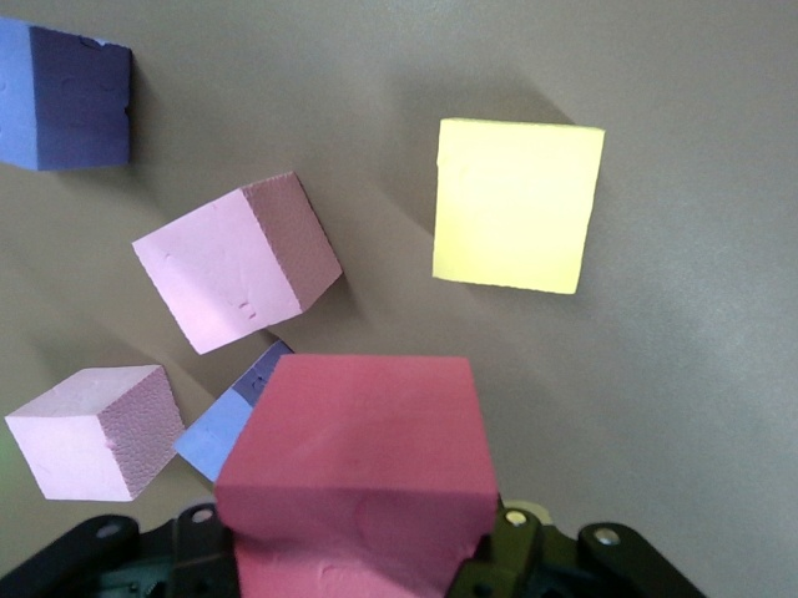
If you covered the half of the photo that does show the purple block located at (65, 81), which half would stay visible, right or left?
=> right
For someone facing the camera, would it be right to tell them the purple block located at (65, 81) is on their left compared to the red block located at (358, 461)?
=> no
